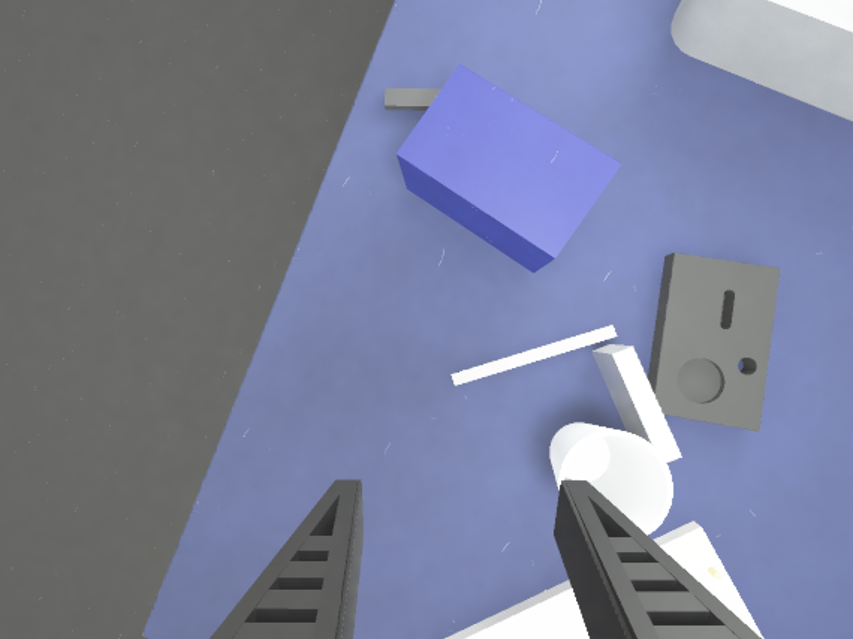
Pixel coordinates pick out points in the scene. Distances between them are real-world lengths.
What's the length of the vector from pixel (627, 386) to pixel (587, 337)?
0.06 m

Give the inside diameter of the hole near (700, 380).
0.03 m

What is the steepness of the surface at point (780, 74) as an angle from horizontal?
90°

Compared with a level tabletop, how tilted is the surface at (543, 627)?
0°

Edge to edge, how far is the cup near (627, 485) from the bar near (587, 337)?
0.05 m

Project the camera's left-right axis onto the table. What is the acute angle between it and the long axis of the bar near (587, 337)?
18°

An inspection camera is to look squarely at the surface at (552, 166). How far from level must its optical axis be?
90°

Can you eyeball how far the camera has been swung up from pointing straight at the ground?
3°

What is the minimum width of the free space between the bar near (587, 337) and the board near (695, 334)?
0.03 m

